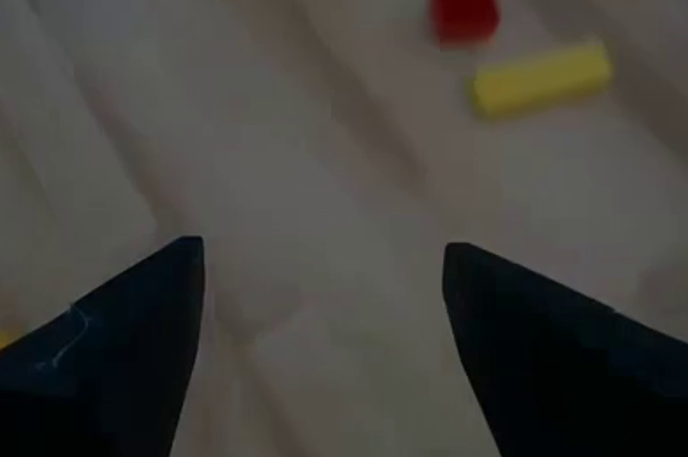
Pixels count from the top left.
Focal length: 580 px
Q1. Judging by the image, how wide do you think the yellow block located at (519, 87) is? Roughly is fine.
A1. Best guess: 3 centimeters.

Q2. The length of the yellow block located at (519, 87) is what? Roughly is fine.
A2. Somewhere around 8 centimeters.

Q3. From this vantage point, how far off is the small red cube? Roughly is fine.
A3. 32 centimeters, roughly.

